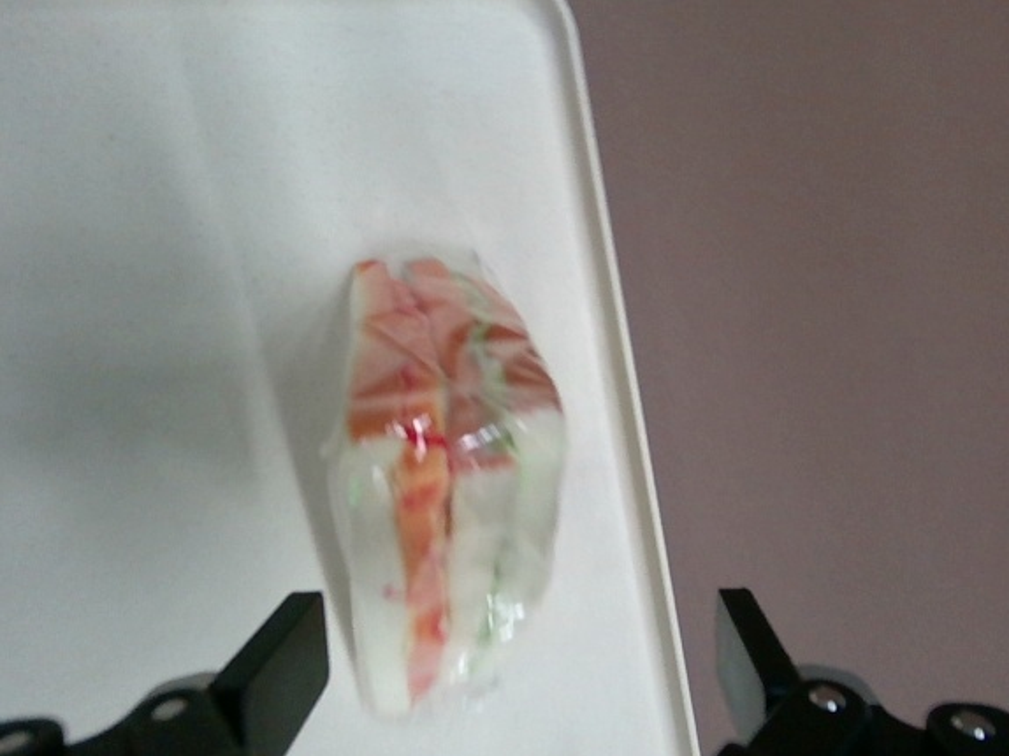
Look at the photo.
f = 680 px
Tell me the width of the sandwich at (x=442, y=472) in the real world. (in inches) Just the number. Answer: 2.5
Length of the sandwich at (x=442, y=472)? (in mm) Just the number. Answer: 145
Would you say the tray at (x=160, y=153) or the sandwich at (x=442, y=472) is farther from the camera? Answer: tray
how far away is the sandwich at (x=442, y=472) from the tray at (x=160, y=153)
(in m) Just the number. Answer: 0.138
